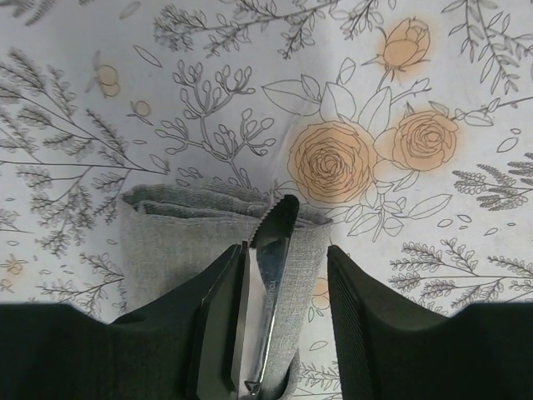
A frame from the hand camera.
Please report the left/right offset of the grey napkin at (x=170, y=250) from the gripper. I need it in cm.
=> Left 6 centimetres
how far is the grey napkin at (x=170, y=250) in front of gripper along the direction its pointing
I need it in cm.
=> 1 centimetre
